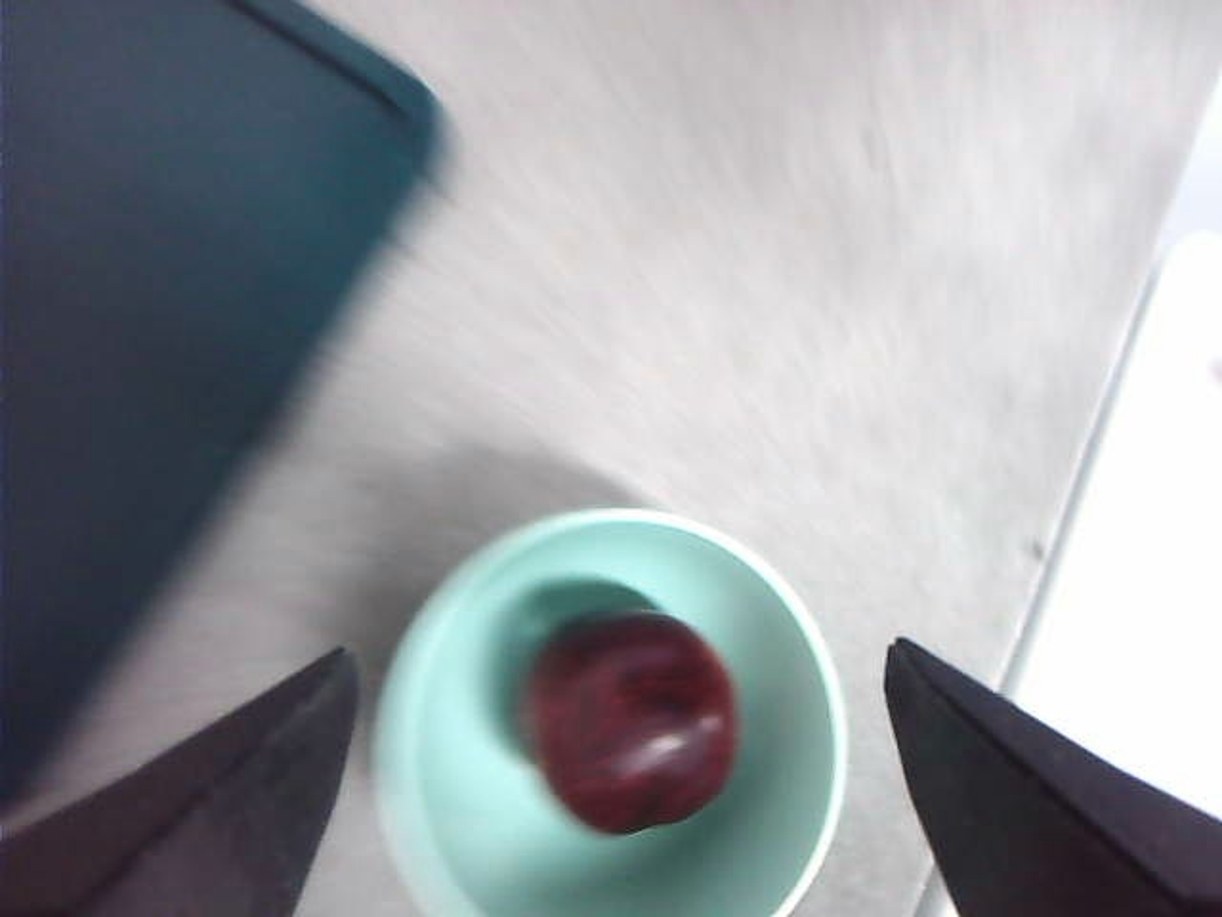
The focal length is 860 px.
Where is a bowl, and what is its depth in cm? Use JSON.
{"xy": [436, 713], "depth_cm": 24.3}
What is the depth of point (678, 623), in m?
0.246
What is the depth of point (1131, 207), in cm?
36.5
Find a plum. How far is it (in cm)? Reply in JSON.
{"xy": [634, 719], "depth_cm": 22.5}
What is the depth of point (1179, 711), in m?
0.326
